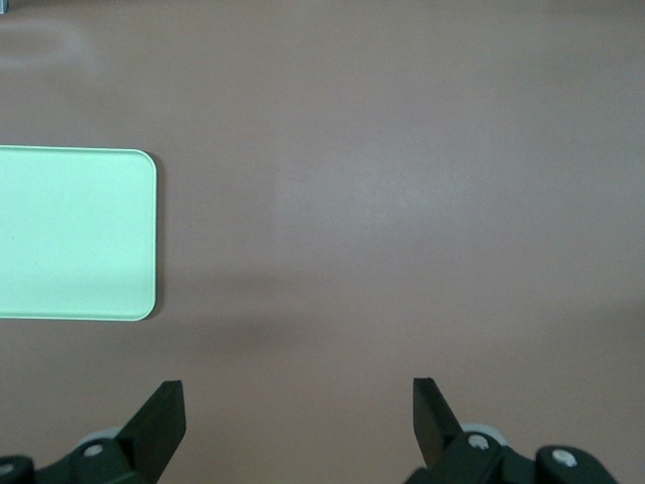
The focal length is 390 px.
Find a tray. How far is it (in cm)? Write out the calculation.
Position in the image: (79, 206)
Edges: (78, 148), (78, 319)
Size in the image = 319 - 148 = 171 px
True size ~ 26.7 cm
Distance = focal length * true size / size in the image = 390 * 26.7 / 171 = 60.9 cm
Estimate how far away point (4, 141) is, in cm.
60.0
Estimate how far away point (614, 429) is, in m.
0.634
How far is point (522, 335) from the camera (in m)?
0.625
